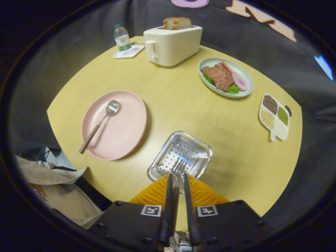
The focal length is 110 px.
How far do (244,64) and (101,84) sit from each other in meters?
0.64

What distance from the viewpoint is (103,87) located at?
0.37 m

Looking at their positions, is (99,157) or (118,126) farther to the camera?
(118,126)

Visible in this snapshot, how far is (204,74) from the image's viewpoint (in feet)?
1.07

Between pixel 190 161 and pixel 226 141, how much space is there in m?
0.11

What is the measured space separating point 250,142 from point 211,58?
0.37 meters

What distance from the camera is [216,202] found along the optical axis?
0.07 metres

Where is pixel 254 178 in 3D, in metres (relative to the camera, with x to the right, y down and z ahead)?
(0.244, 0.175, 0.226)

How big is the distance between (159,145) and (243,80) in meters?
0.38

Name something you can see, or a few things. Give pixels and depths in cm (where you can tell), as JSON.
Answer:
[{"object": "water bottle", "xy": [122, 37]}, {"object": "white toaster", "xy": [172, 44], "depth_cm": 25.9}, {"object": "spoon", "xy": [99, 125], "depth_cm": 29.2}, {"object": "fork", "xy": [178, 168], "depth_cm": 25.6}, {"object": "metal cutlery holder", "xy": [165, 159], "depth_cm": 26.7}, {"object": "pink plate", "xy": [126, 122], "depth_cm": 30.4}]

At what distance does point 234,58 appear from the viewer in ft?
1.27

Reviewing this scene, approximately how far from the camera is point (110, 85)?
368 mm

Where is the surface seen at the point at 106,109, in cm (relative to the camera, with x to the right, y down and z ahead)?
(-18.9, -6.0, 31.0)

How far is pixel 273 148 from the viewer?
0.806 ft

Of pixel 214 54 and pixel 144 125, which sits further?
pixel 214 54

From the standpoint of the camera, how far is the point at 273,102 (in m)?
0.28

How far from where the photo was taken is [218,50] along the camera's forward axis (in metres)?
0.47

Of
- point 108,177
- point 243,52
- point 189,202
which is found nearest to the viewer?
point 189,202
